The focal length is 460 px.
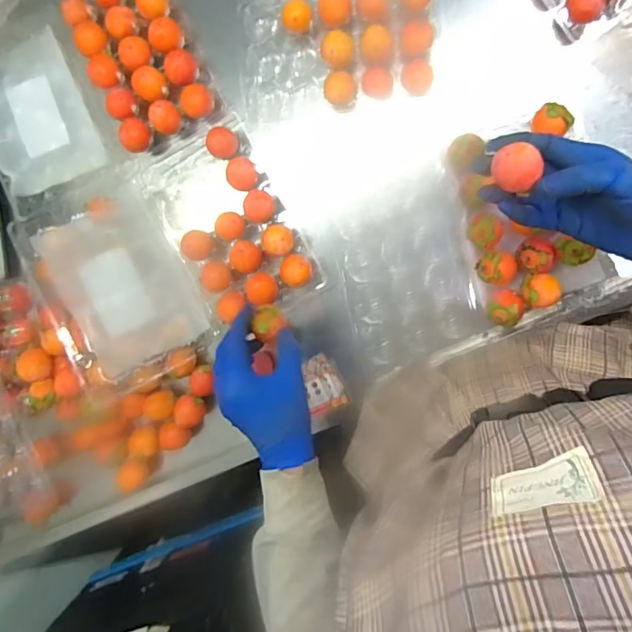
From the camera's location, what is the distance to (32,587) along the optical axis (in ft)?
2.954

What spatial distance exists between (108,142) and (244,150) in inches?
7.01

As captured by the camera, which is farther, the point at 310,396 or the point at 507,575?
the point at 310,396

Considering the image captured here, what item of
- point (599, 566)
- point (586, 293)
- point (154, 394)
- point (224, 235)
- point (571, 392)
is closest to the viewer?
point (599, 566)

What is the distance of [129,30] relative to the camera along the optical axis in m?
0.527

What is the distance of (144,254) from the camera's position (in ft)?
1.879

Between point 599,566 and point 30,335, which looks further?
point 30,335

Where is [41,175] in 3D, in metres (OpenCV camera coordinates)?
(-0.359, -0.189, 0.594)

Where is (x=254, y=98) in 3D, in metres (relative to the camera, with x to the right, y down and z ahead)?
(-0.075, -0.265, 0.531)

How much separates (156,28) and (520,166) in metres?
0.444

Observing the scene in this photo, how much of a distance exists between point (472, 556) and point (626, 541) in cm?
6.6

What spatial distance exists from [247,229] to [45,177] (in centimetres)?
27.8

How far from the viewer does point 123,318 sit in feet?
1.871

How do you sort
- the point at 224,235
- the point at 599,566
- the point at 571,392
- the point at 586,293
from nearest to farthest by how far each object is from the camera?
the point at 599,566
the point at 571,392
the point at 586,293
the point at 224,235

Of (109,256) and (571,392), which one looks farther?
(109,256)

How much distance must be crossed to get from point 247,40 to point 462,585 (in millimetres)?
552

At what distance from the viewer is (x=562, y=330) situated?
1.448 feet

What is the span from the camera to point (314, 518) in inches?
17.10

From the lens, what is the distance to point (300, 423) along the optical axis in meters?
0.450

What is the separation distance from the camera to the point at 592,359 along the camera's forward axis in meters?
0.415

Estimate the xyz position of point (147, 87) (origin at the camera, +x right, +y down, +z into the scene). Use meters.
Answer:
(-0.202, -0.276, 0.526)

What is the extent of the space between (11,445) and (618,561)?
2.194 feet

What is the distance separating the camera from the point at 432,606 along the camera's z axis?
23.3cm
